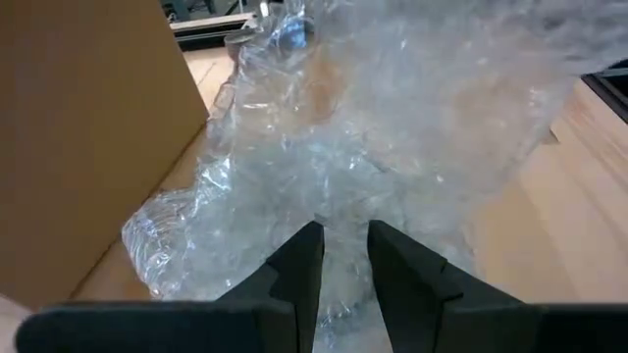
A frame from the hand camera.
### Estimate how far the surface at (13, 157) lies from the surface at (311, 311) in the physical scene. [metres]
0.195 metres

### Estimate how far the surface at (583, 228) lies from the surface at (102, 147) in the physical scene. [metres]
0.313 metres

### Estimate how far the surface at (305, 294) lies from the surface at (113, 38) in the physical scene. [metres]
0.230 metres

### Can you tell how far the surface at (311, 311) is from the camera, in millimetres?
77 millimetres

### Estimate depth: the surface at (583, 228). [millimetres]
186 millimetres

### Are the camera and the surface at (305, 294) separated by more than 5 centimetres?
Yes

